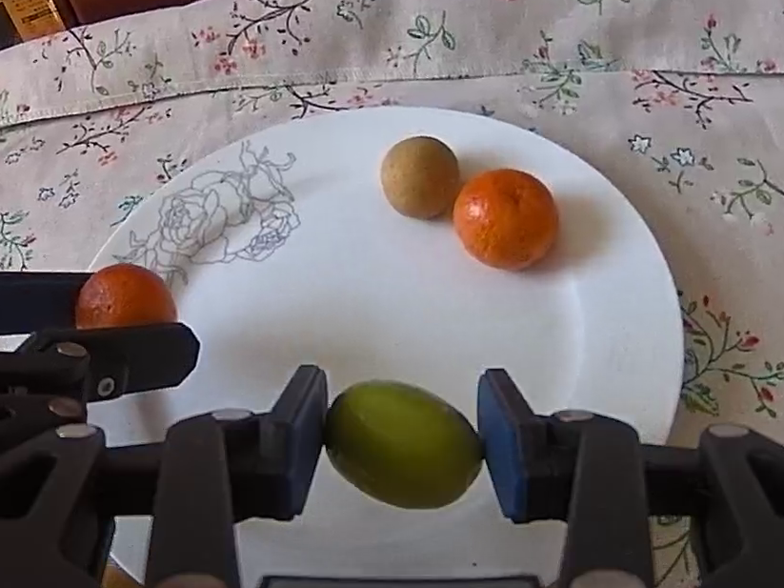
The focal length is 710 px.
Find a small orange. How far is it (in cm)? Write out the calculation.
Position in the image: (505, 214)
Opposite edges: (452, 219), (558, 219)
Apparent size = 558 - 452 = 106 px
Physical size: about 3.4 cm
Distance from the camera = focal length * physical size / apparent size = 710 * 3.4 / 106 = 22.8 cm
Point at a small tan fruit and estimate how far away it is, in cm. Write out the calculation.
Position in the image: (420, 172)
Opposite edges: (420, 136), (420, 218)
Apparent size = 218 - 136 = 82 px
Physical size: about 2.8 cm
Distance from the camera = focal length * physical size / apparent size = 710 * 2.8 / 82 = 24.2 cm
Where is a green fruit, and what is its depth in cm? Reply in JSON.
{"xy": [405, 447], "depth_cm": 12.6}
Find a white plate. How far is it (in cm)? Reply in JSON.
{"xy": [283, 249], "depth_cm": 25.4}
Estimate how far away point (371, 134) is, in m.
0.28
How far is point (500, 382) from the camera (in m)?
0.12
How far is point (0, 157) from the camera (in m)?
0.34
